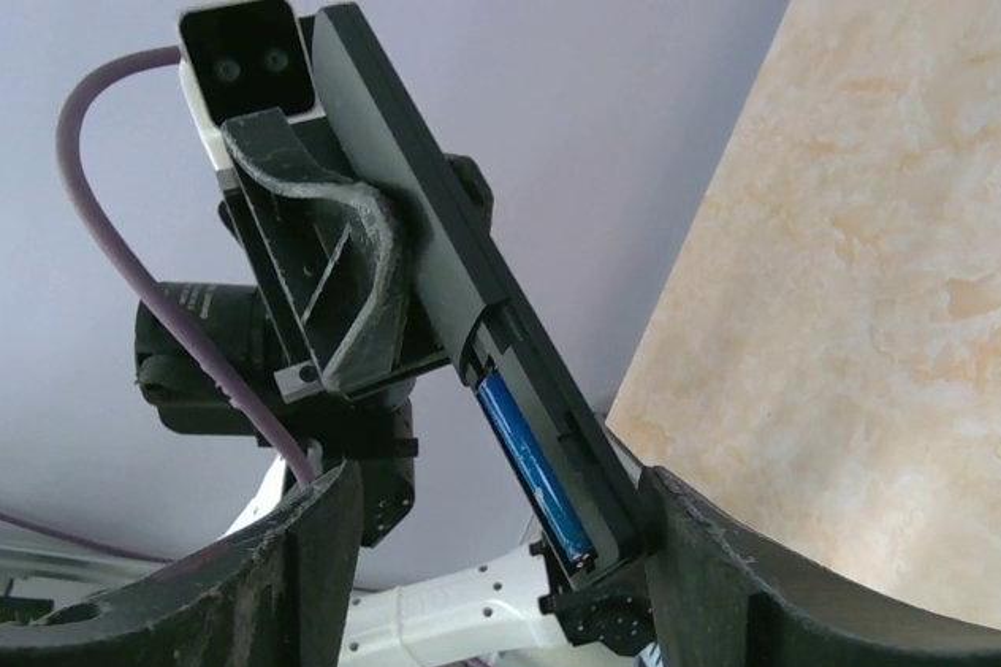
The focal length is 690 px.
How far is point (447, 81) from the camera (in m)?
0.64
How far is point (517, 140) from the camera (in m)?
0.68
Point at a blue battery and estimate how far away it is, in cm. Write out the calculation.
Pixel: (491, 392)
Edges: (485, 377), (584, 560)
Span in the image = sqrt((584 - 485)^2 + (560 - 377)^2) = 208 px
True span: about 4.3 cm
Depth = focal length * true span / span in the image = 690 * 4.3 / 208 = 14.3 cm
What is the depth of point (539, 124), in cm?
68.1
